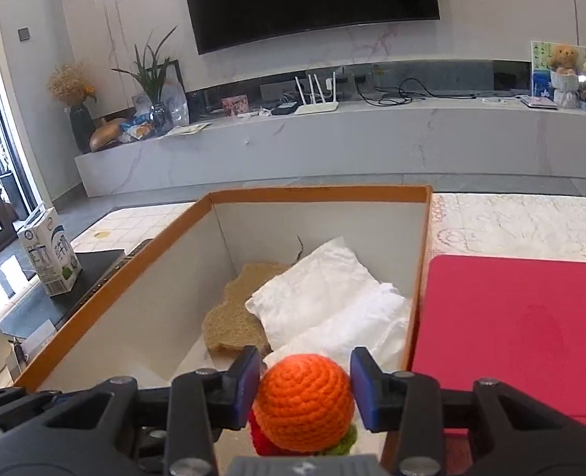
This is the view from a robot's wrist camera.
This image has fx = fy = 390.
### Estimate how far the surface at x=582, y=68 lies from the surface at x=177, y=169 in the physical scene. Measure in feet.
It comes to 7 feet.

### The surface at x=582, y=68 or the surface at x=177, y=169: which one is nearer the camera?
That's the surface at x=582, y=68.

### Camera distance of the surface at x=239, y=34? Measure in feet.
About 6 feet.

### From the camera, how far is the surface at x=27, y=64? Measure in feet.
It's roughly 6 feet from the lens.

### From the camera's point of view, is the surface at x=539, y=96 or the surface at x=403, y=229 farther away?
That would be the surface at x=539, y=96.

### Is the gap between the camera and the surface at x=65, y=47 smaller than 4 feet? Return a boolean.
false

### From the surface at x=65, y=47, how far is the surface at x=403, y=229? Measure in feet.
9 feet

